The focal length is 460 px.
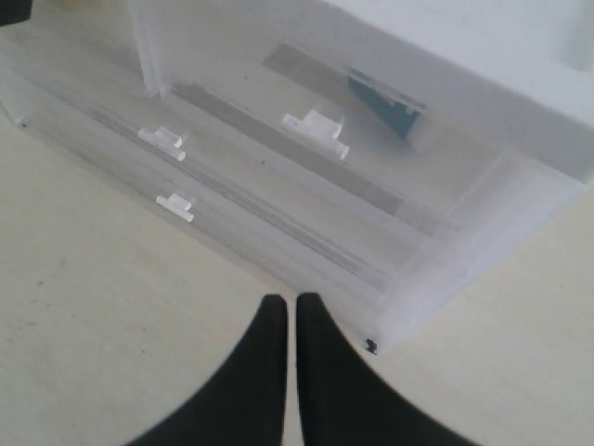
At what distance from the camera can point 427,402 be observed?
1.005 feet

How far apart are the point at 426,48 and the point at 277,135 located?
0.10 m

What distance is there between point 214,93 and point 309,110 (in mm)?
59

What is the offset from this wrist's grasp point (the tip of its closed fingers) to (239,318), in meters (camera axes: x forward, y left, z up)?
(0.201, 0.038, -0.048)

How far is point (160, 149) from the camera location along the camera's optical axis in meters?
0.27

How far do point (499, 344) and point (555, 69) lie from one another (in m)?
0.26

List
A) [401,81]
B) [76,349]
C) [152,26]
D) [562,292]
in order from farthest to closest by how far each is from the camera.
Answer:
[562,292], [76,349], [152,26], [401,81]

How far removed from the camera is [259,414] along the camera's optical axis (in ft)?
0.22

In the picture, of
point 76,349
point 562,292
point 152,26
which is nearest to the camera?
point 152,26

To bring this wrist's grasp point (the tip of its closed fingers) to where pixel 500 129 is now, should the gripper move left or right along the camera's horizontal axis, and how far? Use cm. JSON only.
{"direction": "right", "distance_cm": 6.0}

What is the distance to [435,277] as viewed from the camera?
8.76 inches

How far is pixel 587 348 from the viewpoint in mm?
337

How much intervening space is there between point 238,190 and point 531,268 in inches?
9.70

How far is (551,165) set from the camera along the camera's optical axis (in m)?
0.13

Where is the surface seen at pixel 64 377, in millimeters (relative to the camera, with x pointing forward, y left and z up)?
(291, 145, -109)

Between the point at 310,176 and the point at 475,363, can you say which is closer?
the point at 310,176

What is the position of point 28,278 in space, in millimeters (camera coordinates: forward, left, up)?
(321, 185, -52)

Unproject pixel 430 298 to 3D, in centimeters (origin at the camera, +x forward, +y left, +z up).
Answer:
(23.9, -7.0, -4.9)

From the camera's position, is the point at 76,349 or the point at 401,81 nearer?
the point at 401,81

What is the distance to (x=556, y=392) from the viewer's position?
318 mm

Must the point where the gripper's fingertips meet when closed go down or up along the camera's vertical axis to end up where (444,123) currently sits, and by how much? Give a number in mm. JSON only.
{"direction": "up", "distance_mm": 57}

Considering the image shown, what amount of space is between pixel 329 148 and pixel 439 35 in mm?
62

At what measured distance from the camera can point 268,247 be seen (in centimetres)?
30.4

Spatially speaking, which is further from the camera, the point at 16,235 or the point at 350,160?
the point at 16,235

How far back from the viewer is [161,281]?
33.0 centimetres

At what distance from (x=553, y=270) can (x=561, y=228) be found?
0.04 metres

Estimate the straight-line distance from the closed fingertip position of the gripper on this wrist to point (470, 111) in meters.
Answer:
0.08
